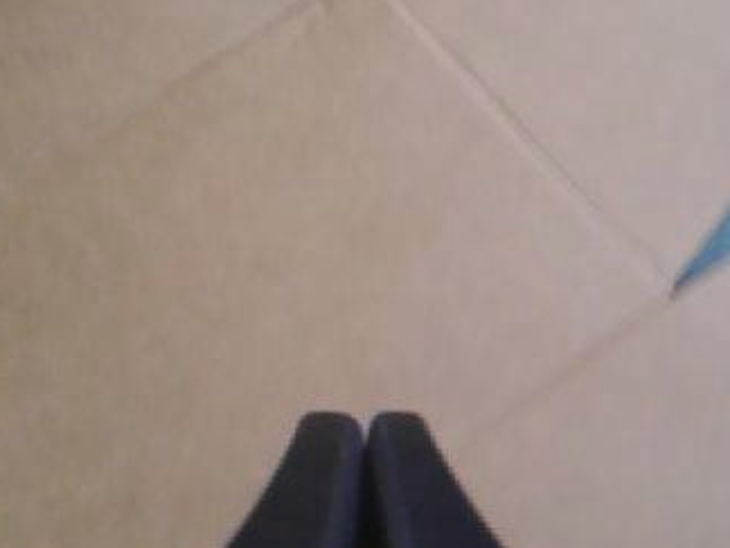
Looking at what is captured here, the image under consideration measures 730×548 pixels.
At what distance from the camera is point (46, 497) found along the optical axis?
0.343 meters

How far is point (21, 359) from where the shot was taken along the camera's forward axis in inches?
14.55

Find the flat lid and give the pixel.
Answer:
(82, 276)

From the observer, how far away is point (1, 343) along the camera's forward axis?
375 mm

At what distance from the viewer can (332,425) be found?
0.115m

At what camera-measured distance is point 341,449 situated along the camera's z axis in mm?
108
